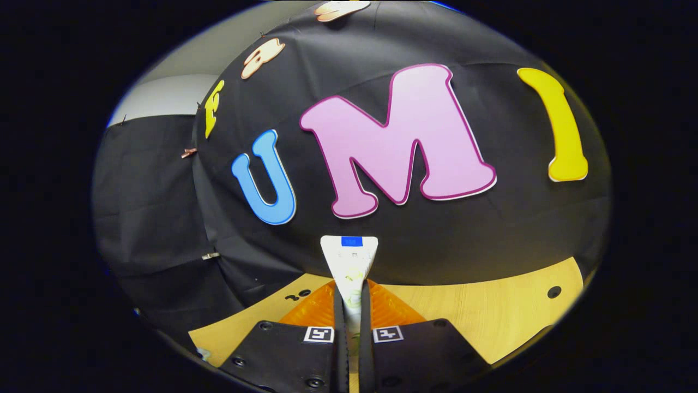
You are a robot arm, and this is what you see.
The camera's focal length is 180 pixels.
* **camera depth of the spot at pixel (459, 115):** 22.8 cm.
